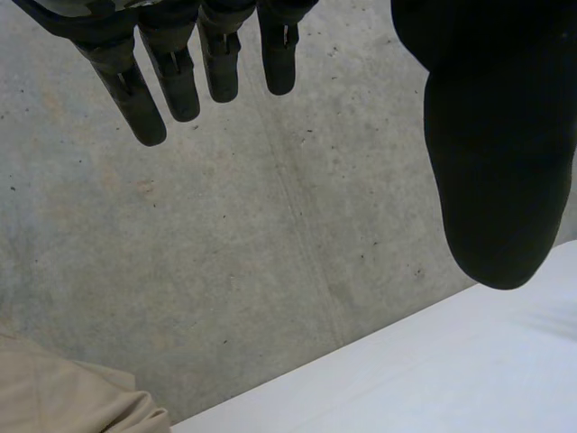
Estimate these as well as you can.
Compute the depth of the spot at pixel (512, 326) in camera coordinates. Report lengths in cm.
55.5 cm
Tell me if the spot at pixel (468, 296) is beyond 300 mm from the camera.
yes
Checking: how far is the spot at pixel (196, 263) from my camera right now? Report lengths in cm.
63.7 cm
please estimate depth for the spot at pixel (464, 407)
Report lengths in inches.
16.3 in
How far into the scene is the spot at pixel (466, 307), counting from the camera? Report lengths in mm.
684 mm
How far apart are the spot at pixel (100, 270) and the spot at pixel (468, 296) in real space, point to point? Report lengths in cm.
70.9 cm
